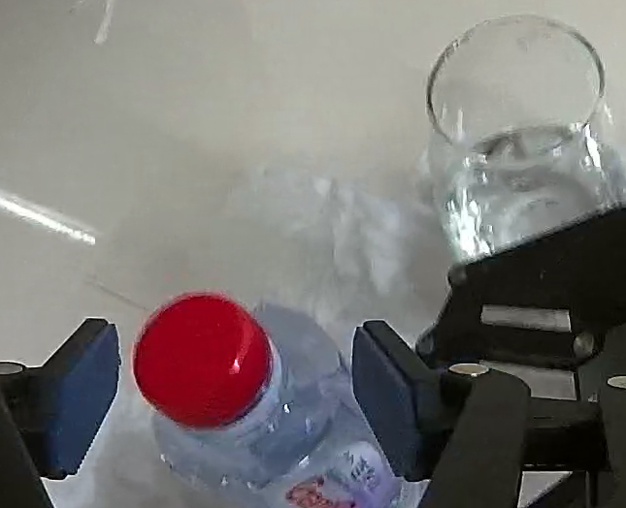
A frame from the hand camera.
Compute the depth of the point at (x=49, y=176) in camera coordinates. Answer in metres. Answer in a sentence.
The distance between the lens and the point at (x=49, y=176) is 0.509 meters.

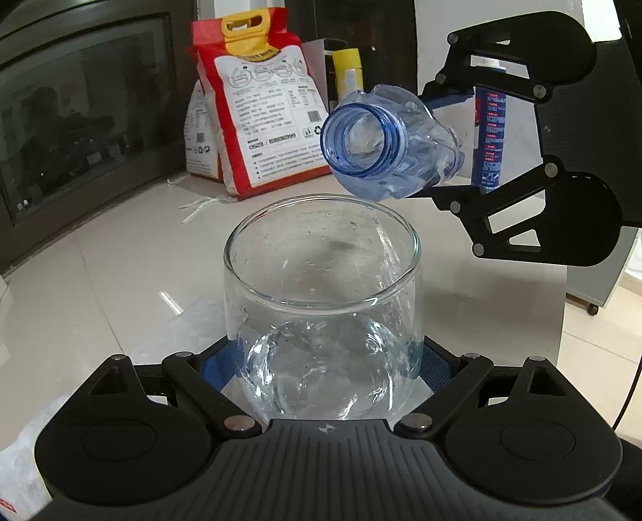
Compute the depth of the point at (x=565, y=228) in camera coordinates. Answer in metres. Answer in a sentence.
The distance between the lens and the point at (x=565, y=228) is 0.109 meters.

